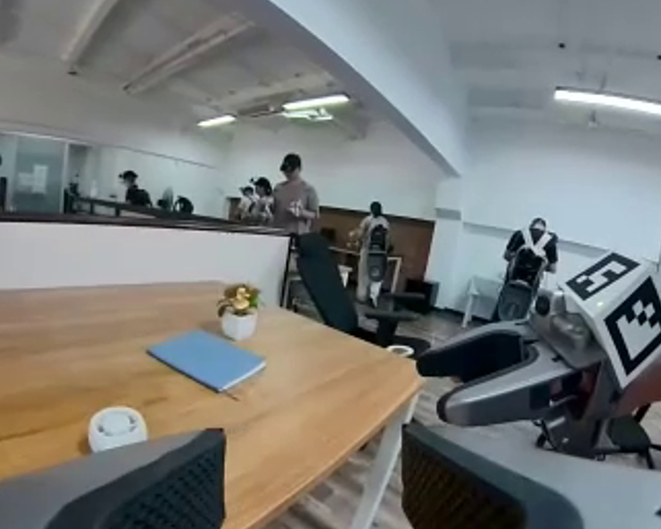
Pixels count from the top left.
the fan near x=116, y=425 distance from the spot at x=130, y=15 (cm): 505.4
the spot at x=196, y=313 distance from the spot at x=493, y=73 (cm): 437.1
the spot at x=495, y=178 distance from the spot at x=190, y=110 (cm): 589.1
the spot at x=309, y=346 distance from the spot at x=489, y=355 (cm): 59.6
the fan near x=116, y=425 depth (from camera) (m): 0.315
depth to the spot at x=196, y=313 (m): 0.892
